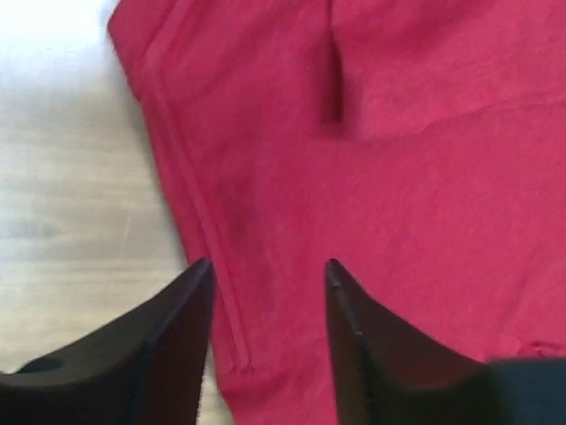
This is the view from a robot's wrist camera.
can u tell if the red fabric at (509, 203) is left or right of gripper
Right

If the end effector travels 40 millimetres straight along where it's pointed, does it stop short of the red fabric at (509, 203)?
Yes

